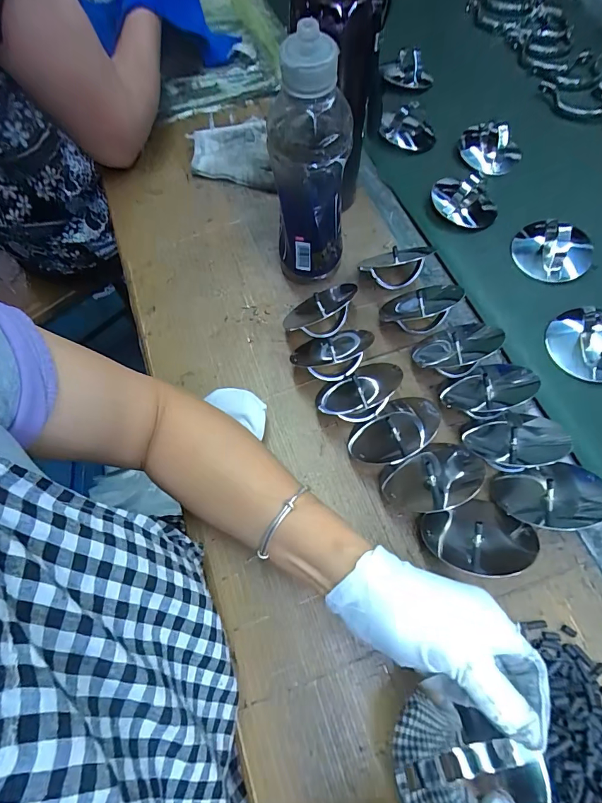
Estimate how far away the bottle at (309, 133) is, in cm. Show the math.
Endpoints: (309, 18), (309, 281)
Actual size ≈ 24.1 cm
Size in pixels = 281 − 18 = 263 px
Focal length ≈ 410 px
Depth = focal length × actual size ÷ size in pixels = 410 × 24.1 ÷ 263 = 37.6 cm
